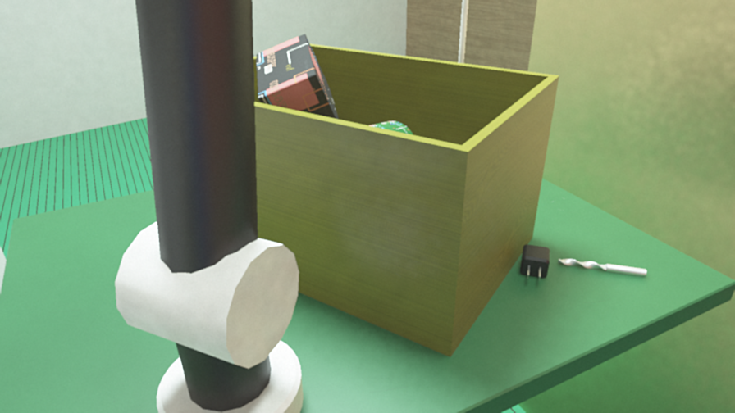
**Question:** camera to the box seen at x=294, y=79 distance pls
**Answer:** 530 millimetres

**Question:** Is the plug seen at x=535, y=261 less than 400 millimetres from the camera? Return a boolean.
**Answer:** false

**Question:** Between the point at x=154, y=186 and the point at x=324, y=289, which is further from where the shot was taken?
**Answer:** the point at x=324, y=289

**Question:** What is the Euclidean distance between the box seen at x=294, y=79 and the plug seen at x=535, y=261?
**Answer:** 346 millimetres

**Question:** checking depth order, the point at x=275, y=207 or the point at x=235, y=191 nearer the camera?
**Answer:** the point at x=235, y=191

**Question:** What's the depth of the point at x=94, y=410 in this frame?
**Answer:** 463 millimetres

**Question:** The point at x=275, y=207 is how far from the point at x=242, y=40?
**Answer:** 264 millimetres

